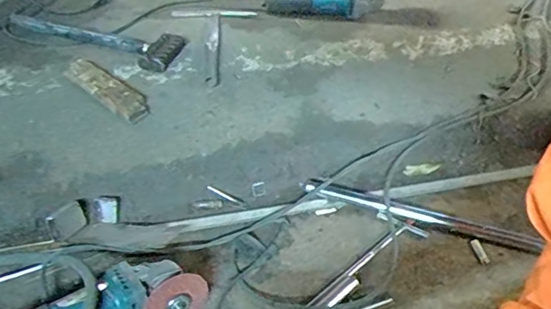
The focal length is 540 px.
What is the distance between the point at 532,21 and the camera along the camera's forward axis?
1094 millimetres

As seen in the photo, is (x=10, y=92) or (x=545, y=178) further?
(x=10, y=92)

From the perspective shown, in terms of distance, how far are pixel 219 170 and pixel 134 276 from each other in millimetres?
241

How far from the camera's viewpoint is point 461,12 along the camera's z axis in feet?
3.736

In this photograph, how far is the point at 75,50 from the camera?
1003 mm

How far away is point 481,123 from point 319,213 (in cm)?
31.9

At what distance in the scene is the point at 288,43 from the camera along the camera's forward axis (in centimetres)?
104.0

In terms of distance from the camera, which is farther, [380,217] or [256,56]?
[256,56]

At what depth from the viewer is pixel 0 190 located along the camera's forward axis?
0.777 metres

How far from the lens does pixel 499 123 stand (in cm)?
88.3

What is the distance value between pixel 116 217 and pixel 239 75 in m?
0.340

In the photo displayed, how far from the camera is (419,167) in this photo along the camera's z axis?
84.8cm

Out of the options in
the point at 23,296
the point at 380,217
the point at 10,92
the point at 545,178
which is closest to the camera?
the point at 545,178

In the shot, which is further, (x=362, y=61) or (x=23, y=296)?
(x=362, y=61)

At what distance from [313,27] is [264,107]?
0.885 feet

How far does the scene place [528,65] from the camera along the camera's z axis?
97.4 cm

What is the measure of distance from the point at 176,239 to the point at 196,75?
1.106 feet

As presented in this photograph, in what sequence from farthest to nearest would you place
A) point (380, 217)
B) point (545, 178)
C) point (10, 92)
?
point (10, 92) > point (380, 217) > point (545, 178)

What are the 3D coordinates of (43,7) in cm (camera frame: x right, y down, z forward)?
(-50.5, -32.0, 118.1)

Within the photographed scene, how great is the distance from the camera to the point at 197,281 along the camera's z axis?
24.57 inches

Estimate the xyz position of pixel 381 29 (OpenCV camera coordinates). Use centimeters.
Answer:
(21.0, -24.9, 107.8)

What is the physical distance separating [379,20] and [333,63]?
0.187 m

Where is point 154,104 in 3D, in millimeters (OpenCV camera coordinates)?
(-199, -82, 894)
